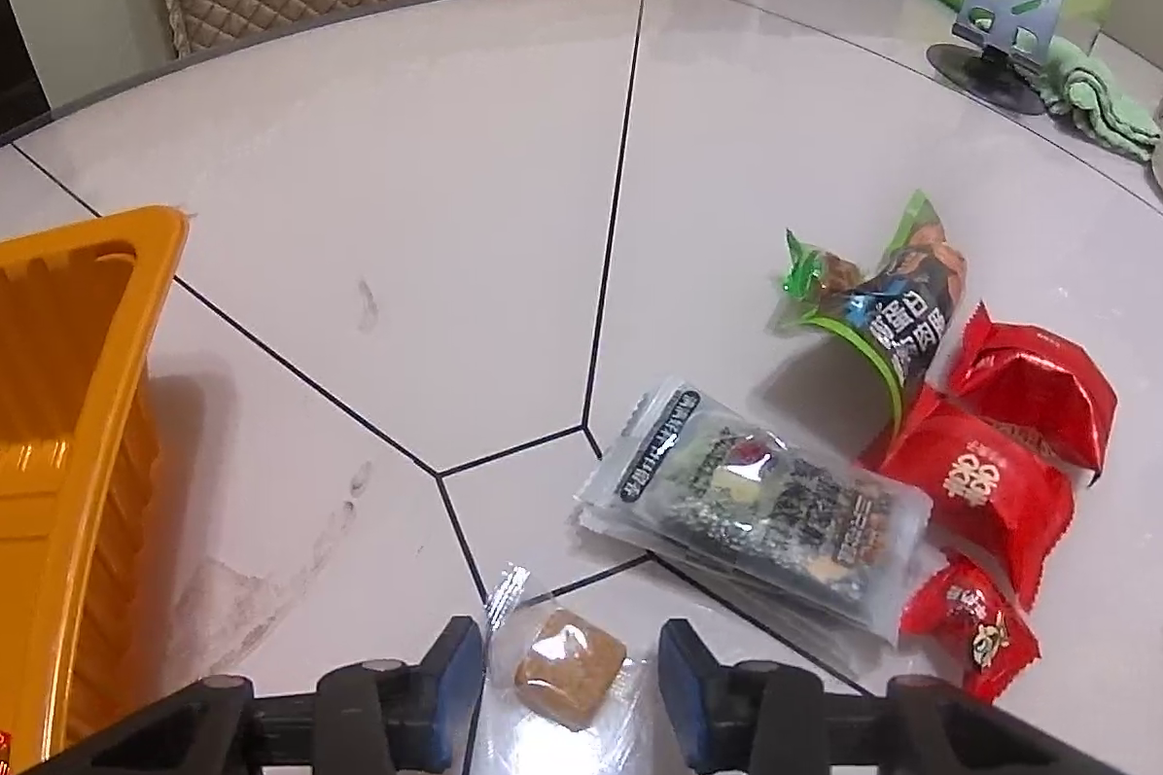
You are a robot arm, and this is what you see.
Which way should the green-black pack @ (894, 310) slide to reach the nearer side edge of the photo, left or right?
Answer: Right.
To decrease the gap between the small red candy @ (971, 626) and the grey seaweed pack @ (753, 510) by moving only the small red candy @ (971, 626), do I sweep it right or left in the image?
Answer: Left.
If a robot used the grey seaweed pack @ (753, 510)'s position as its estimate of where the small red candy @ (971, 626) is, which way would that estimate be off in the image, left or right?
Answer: Left.
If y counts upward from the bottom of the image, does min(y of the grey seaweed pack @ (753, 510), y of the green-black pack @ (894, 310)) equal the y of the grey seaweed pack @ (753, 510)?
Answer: Yes.
